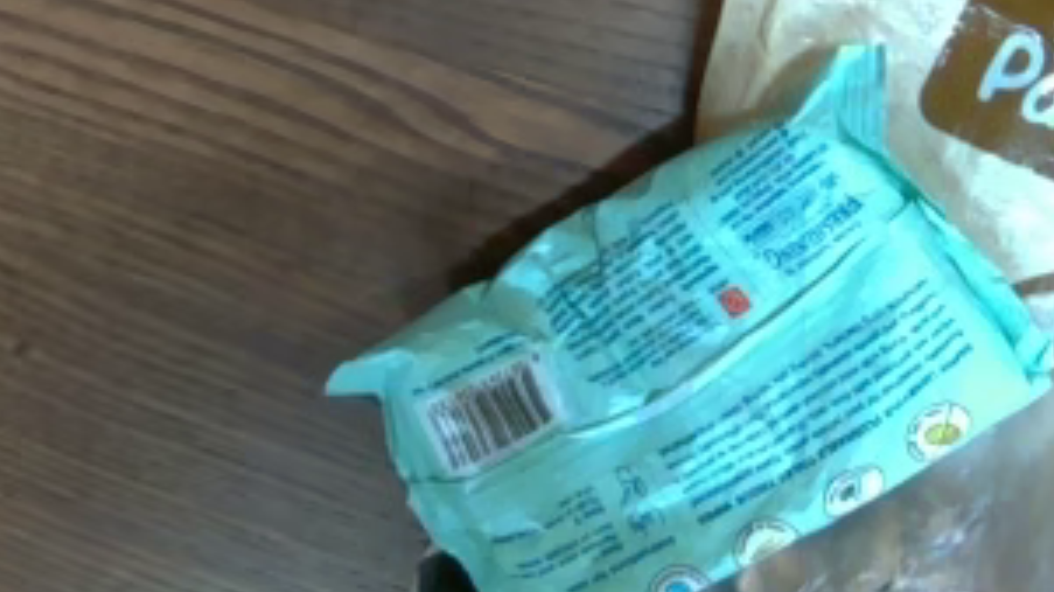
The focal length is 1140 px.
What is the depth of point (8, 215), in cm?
27.4
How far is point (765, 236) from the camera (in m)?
0.210
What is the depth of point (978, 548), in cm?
21.7
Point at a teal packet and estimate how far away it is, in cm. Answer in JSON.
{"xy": [754, 338], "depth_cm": 21.4}
